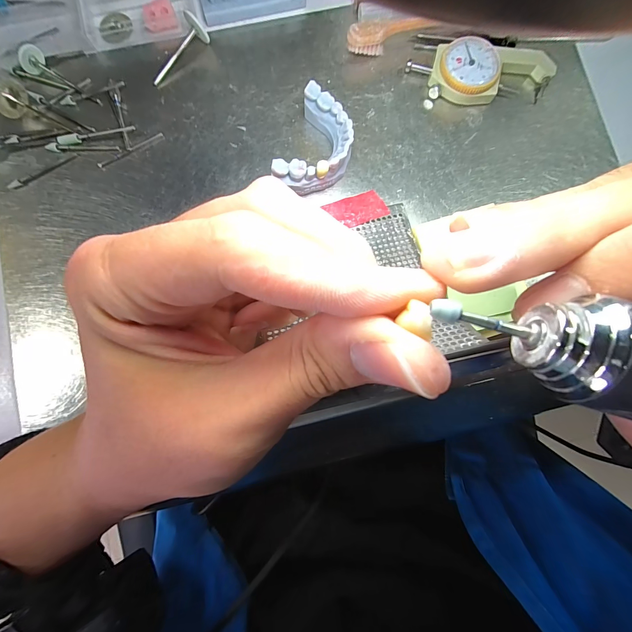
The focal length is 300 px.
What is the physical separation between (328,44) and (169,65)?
10.7 centimetres

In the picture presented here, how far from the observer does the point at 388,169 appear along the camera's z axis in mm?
192

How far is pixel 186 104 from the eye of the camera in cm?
19.5

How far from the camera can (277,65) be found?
19.9 centimetres

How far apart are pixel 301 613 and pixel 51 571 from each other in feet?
0.490

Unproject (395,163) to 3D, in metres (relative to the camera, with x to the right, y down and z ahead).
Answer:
(0.052, -0.099, 0.193)

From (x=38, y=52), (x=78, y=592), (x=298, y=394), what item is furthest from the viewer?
(x=38, y=52)

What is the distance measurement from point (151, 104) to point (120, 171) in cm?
5.0

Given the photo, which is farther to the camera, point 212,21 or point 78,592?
point 212,21

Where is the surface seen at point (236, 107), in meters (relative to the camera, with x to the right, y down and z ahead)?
(-0.053, -0.138, 0.195)

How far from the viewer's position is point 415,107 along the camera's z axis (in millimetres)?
198

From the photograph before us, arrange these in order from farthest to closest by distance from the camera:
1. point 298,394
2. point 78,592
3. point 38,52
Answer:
point 38,52 > point 78,592 > point 298,394

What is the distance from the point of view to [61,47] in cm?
19.8

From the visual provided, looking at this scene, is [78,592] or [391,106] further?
[391,106]

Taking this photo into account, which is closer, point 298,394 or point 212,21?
point 298,394

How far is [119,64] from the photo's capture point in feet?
0.657

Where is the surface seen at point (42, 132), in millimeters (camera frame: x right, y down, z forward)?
(-176, -118, 190)

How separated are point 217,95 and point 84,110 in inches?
3.42

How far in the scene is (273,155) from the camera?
191 mm

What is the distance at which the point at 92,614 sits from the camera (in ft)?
0.389

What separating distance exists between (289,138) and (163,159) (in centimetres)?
8.2

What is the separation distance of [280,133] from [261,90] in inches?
1.33

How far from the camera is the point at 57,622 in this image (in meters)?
0.111
